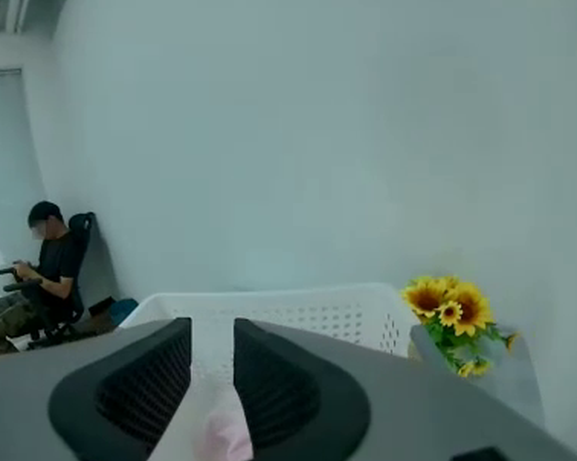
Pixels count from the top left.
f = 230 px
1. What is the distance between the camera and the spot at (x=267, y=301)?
31.8cm
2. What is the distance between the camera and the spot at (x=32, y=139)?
97.2cm
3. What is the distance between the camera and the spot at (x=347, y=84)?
40.8cm
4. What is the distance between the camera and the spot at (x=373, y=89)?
39.4cm
